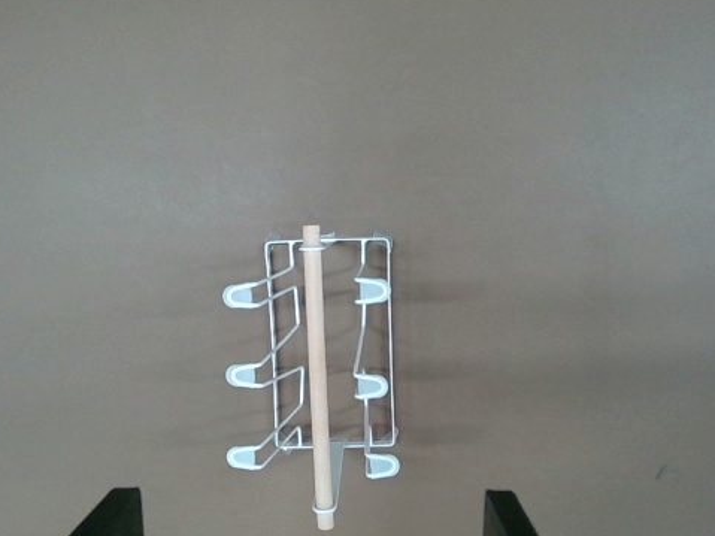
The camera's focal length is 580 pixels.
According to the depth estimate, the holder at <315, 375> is 17.8 in from the camera.
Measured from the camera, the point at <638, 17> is 23.7 in away.
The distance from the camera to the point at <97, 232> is 24.9 in.
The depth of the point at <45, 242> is 24.9 in.
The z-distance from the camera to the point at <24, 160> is 24.8 in.
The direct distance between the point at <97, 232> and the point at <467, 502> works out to 20.1 in.
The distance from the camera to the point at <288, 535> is 25.5 in.
